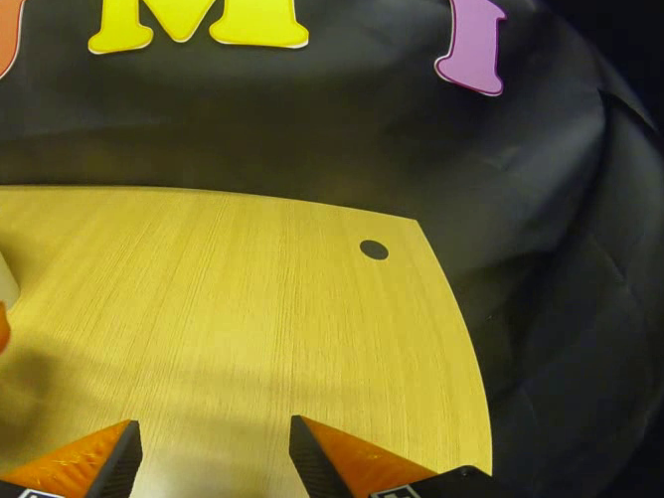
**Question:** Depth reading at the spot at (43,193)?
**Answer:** I'd estimate 0.46m.

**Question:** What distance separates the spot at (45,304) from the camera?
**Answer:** Depth: 0.29m.

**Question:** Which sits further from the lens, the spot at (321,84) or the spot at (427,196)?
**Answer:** I think the spot at (427,196).

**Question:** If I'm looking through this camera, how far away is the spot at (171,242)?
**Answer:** Depth: 0.45m.

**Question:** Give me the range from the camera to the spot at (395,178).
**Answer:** The spot at (395,178) sits about 0.60m away.

